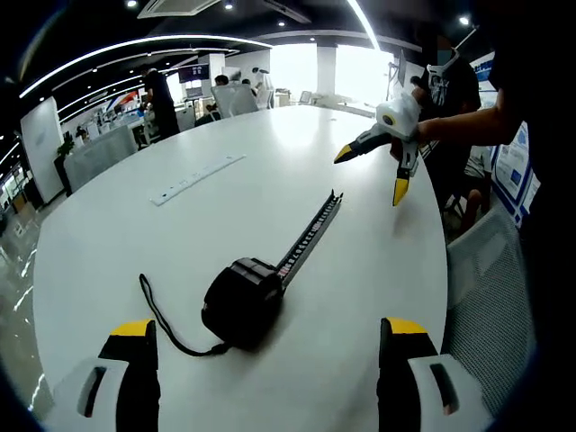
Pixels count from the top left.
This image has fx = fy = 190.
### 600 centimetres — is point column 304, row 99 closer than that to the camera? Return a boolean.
True

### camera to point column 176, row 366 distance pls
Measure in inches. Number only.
5.9

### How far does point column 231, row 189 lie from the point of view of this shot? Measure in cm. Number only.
40.3

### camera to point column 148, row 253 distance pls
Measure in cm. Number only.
26.7

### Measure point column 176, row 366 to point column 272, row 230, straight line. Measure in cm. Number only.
24.3

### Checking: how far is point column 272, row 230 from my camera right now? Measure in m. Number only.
0.310

